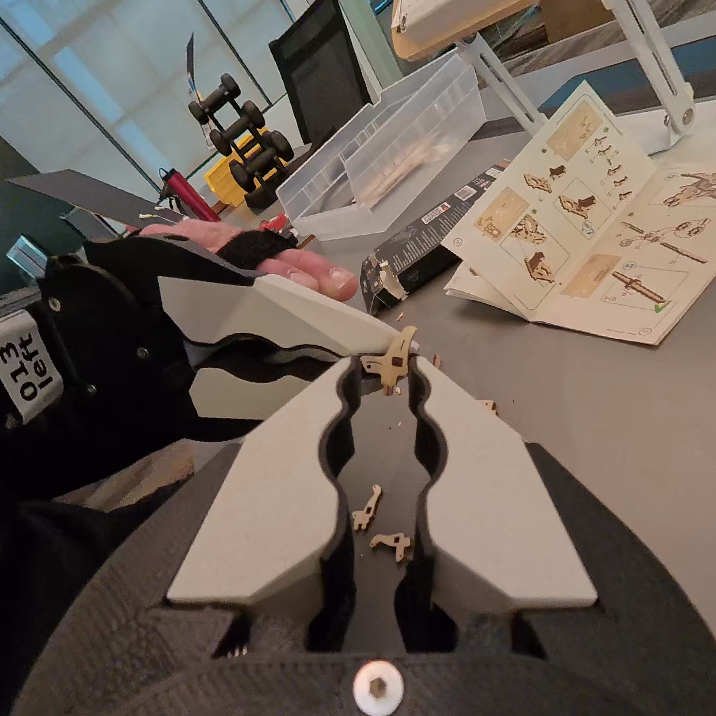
The scene depth at the open instruction booklet at (613, 221) is 0.32 m.
By my estimate, the grey table at (640, 442) is 0.19 m from the camera.
The z-distance from the camera to the spot at (483, 364) is 0.30 m.
The scene depth at the spot at (329, 444) is 0.10 m.
